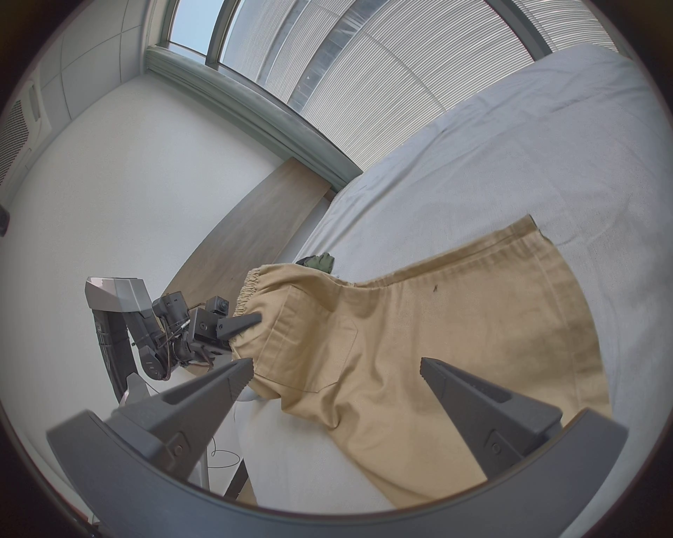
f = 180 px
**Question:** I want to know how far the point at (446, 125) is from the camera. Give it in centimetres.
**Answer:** 48.9cm

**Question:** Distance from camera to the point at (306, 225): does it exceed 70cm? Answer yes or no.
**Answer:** yes

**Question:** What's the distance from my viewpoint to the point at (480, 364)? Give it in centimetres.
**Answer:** 11.8cm

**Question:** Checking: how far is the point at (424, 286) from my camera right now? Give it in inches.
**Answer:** 8.8in

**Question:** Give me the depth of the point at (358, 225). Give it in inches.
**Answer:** 22.2in

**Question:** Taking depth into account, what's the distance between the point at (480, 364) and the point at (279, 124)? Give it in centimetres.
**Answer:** 147.4cm

